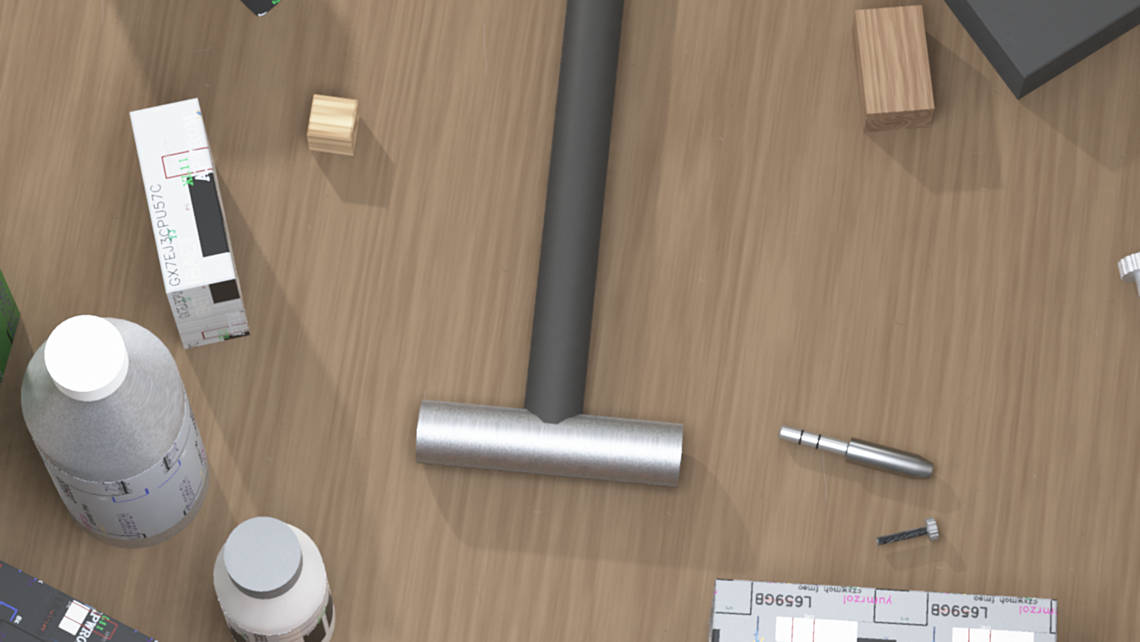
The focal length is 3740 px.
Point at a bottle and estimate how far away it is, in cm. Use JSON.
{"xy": [274, 584], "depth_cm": 145.4}
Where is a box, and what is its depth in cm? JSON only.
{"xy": [189, 223], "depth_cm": 153.2}
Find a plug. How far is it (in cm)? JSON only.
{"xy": [864, 453], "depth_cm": 157.0}
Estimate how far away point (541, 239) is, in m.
1.596
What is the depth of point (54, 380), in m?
1.418
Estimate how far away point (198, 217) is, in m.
1.533
